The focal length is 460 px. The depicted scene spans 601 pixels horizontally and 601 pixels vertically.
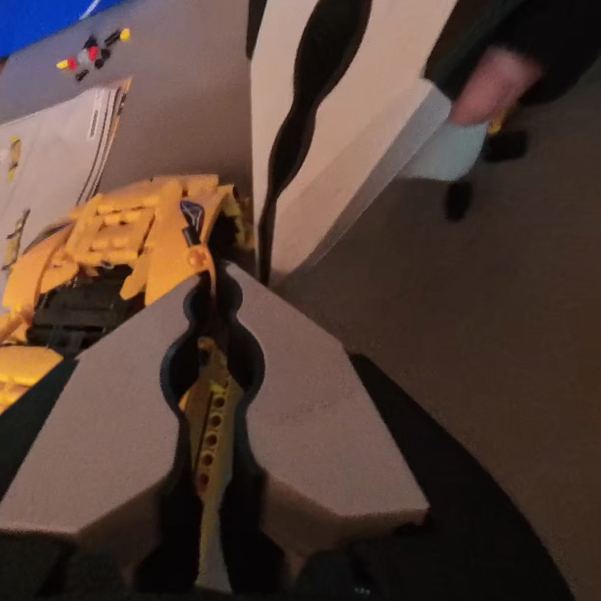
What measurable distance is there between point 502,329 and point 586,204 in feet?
0.182

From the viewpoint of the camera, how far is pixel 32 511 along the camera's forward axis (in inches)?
2.32

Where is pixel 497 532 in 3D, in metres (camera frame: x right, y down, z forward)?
(0.026, 0.032, 0.069)

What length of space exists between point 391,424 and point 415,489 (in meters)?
0.013

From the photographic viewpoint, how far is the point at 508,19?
0.106m

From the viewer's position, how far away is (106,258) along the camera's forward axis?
201 mm

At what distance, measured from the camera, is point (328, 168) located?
11.5 centimetres

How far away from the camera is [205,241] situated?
0.587 ft

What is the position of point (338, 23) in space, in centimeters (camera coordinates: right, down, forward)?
(0.8, -7.3, 12.7)

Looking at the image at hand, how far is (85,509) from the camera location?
60 millimetres

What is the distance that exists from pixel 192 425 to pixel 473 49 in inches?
5.59

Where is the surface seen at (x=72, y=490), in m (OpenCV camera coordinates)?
(-0.034, 0.029, 0.063)

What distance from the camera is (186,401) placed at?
0.529 ft

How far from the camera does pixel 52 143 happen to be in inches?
13.34

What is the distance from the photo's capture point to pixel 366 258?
0.208 metres
